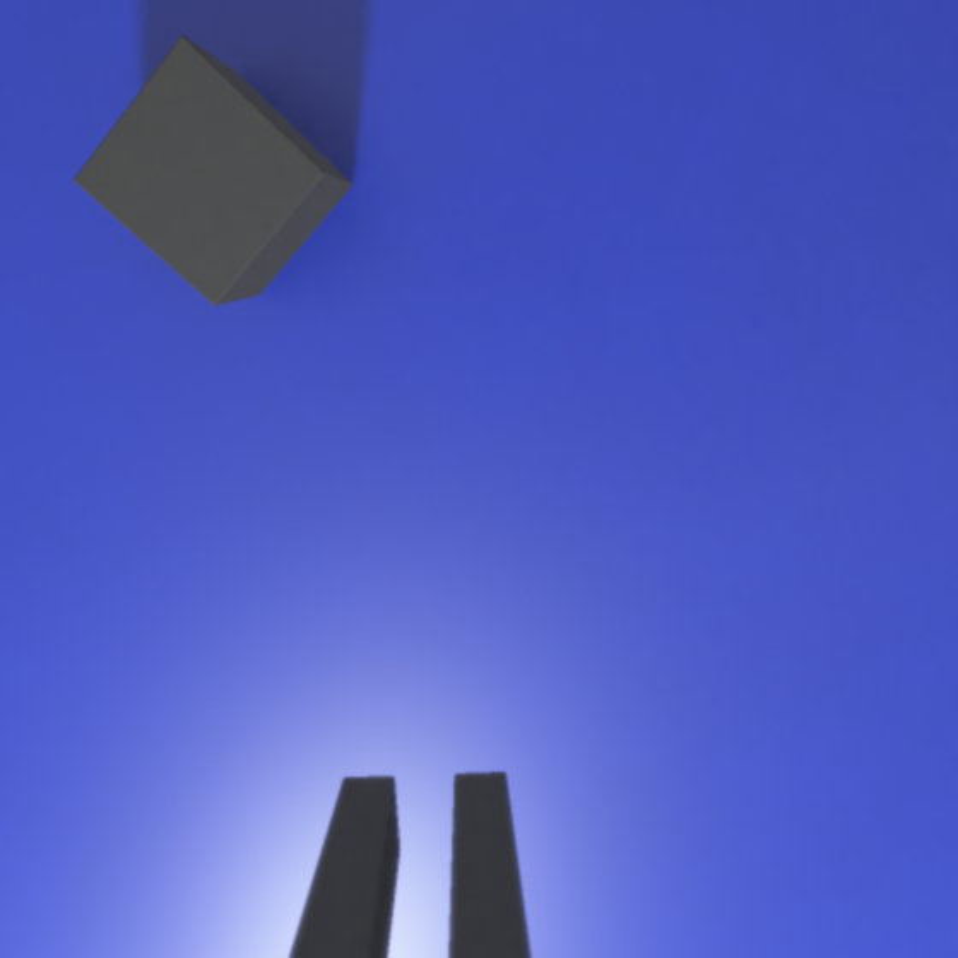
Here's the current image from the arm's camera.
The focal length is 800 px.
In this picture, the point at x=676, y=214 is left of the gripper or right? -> Right.
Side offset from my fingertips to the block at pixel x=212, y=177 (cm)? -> Left: 5.8 cm.
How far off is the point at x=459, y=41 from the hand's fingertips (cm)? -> ~20.9 cm.
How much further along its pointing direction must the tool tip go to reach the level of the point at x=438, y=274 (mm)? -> ~156 mm.
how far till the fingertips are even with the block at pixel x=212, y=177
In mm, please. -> ~112 mm.
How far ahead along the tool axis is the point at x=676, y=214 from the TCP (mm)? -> ~155 mm.
